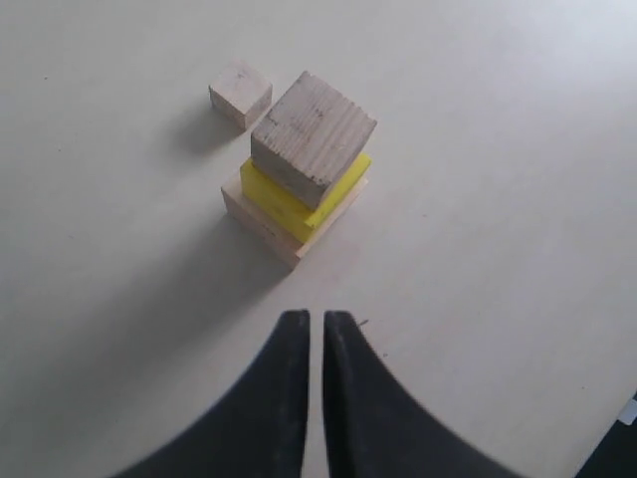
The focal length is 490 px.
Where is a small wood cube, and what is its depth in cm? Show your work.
Location: (240, 94)
Edges: (223, 113), (259, 73)
Size in the image = √((259 - 223)² + (113 - 73)²) = 54 px
Physical size ≈ 4.8 cm
Depth = focal length × physical size / size in the image = 490 × 4.8 / 54 = 43.6 cm
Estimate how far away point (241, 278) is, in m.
0.423
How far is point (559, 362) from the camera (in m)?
0.438
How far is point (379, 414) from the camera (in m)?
0.074
